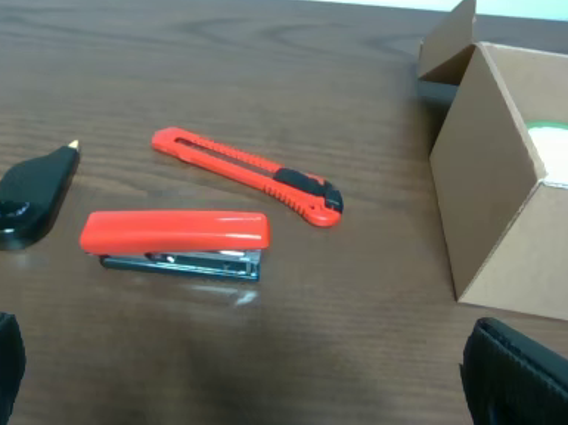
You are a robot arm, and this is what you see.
[request] Quick sanity check: is the red box cutter at (301, 189) closer than 4 inches to the end effector tips? Write 1 for yes and 0 for no.
[reply] 0
[request] Is the gripper currently to the right of the red stapler at (173, 241), so that it must move left? Write 1 for yes and 0 for no.
[reply] 1
[request] Along the approach direction, how far must the gripper still advance to reach the red stapler at (173, 241)? Roughly is fine.
[reply] 6 inches
